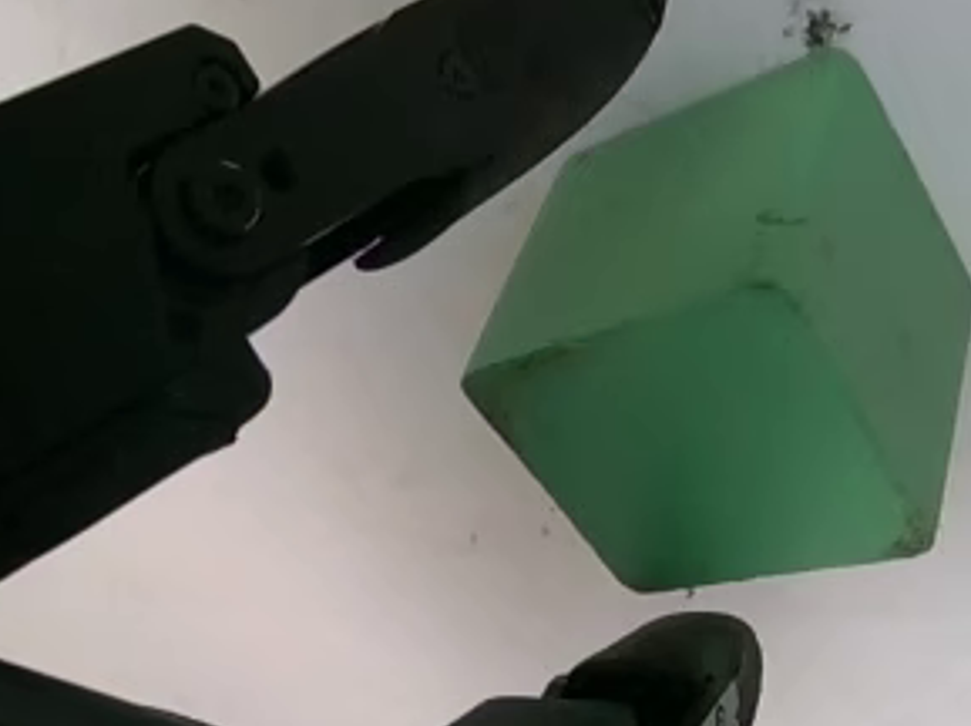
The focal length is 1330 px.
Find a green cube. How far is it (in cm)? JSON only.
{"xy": [727, 337], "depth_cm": 15.3}
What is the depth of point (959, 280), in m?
0.188
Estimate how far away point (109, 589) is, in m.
0.379
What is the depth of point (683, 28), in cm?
18.0
